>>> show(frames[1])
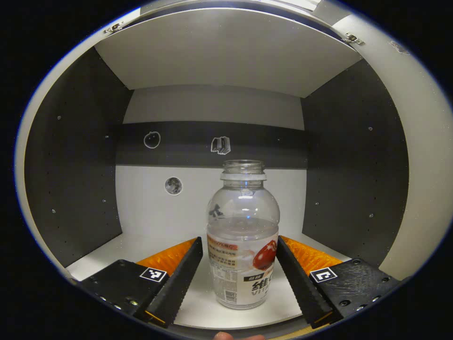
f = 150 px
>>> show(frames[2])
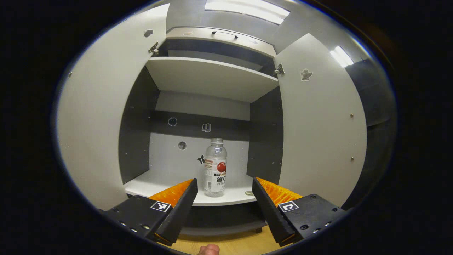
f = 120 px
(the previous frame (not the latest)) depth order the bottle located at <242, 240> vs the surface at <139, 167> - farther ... the surface at <139, 167>
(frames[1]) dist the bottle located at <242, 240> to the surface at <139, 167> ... 29cm
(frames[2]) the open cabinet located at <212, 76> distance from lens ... 35cm
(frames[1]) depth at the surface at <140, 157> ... 29cm
